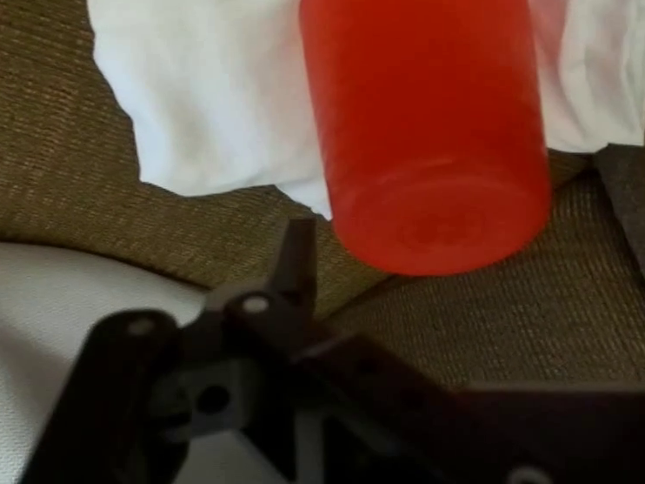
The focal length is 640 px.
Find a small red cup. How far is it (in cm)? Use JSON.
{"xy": [415, 3], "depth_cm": 15.9}
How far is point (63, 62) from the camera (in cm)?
24.0
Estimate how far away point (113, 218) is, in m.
0.319
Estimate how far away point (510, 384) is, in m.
0.326
